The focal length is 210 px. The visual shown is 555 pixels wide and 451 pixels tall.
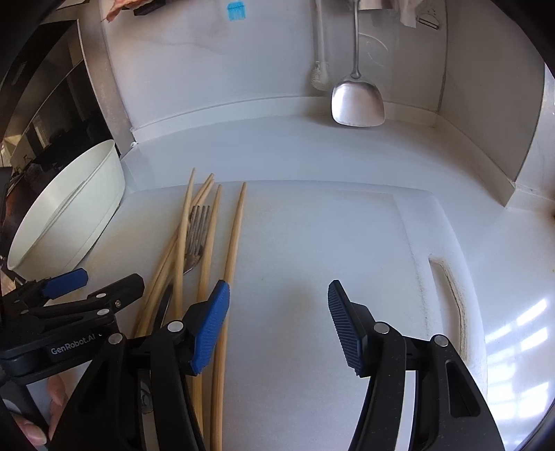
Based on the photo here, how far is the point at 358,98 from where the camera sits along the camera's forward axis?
0.932 feet

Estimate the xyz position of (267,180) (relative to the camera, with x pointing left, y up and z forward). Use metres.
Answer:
(0.012, 0.060, 0.226)

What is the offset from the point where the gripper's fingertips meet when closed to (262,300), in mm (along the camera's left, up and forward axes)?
(12, -7, 10)

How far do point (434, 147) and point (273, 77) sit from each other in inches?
13.19

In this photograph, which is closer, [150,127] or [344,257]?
[344,257]

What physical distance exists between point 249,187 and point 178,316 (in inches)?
5.80

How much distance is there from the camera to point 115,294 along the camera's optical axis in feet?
0.337

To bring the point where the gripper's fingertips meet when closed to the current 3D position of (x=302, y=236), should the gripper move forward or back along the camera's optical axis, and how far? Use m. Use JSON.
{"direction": "forward", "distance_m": 0.041}

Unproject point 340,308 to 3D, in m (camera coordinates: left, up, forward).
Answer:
(-0.029, -0.034, 0.096)

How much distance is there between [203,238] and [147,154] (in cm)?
33.4

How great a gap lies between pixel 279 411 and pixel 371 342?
0.072 metres

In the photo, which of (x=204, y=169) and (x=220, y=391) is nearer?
(x=220, y=391)

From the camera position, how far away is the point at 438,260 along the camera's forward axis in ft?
0.468

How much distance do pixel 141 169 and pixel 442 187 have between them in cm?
48.0

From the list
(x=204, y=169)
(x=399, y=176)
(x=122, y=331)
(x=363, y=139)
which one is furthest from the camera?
(x=363, y=139)

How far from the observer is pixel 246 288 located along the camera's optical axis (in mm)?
145

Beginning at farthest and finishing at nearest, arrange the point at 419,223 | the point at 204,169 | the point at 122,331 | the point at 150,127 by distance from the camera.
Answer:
the point at 150,127 → the point at 204,169 → the point at 419,223 → the point at 122,331

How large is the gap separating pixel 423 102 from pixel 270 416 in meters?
0.565

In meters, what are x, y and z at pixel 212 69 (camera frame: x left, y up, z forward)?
(0.135, 0.341, 0.321)

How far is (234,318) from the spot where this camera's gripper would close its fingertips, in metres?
0.035

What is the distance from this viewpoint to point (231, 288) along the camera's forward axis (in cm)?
14.6

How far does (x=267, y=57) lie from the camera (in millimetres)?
304

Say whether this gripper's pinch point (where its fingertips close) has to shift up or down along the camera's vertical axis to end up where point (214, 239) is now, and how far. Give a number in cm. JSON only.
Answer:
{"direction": "up", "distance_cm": 3.4}

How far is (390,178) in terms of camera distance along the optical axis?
0.743ft

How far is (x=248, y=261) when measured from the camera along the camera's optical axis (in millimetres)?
160

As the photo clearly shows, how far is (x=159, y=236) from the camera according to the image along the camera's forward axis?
0.616 feet

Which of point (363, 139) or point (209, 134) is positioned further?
point (209, 134)
